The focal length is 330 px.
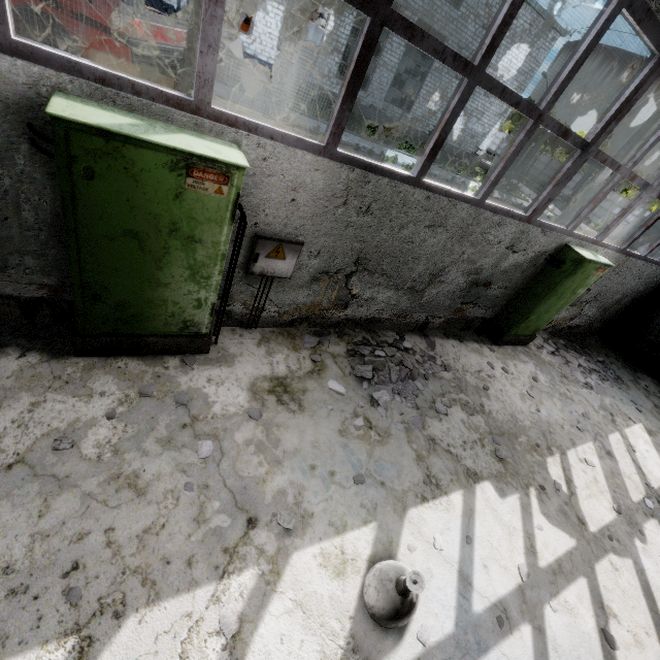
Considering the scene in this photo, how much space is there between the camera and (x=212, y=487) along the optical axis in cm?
327

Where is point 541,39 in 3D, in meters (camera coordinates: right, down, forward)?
(17.35, -23.77, 27.02)

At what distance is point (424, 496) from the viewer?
412 centimetres

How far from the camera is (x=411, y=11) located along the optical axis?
2252cm

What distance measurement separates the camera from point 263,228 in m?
3.89

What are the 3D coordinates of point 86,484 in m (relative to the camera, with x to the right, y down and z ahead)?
(-2.14, 1.35, 2.89)

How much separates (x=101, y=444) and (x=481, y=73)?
541 centimetres

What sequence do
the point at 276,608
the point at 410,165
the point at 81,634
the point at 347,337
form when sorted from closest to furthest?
the point at 81,634 < the point at 276,608 < the point at 347,337 < the point at 410,165

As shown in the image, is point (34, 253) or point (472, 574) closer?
point (34, 253)

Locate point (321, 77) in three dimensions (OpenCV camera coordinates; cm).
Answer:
(-62, -1790, 2342)

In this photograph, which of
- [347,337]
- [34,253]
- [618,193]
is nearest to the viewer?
[34,253]

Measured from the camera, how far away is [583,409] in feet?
23.6

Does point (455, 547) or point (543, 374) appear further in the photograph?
point (543, 374)

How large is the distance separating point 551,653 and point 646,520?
3558 mm

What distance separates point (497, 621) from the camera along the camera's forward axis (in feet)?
11.2

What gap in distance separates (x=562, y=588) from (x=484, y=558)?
109cm

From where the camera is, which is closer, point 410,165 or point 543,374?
point 543,374

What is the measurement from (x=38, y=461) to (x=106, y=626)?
1451 millimetres

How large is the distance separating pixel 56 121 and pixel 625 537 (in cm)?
821

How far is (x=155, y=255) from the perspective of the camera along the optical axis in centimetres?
316

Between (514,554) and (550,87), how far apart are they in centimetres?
574

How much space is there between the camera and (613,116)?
4613 mm

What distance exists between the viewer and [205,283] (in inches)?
141
